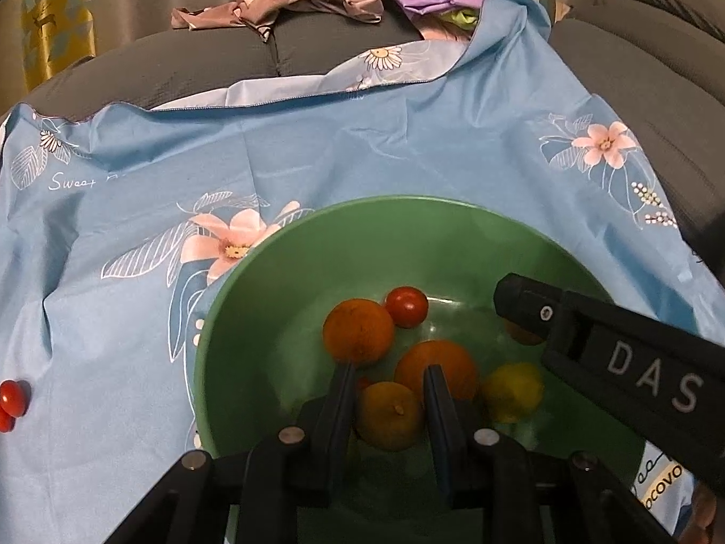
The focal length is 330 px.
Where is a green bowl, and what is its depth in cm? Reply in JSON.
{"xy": [264, 306], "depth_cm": 16.1}
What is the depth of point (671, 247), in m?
0.312
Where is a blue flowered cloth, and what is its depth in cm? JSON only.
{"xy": [125, 328], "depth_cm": 18.6}
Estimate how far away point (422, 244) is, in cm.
20.9
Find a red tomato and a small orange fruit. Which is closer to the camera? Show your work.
Red tomato: pixel (407, 306), depth ≈ 20.9 cm
Small orange fruit: pixel (389, 415), depth ≈ 11.1 cm
Depths: 11.1 < 20.9
Closer: small orange fruit
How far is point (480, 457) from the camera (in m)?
0.071
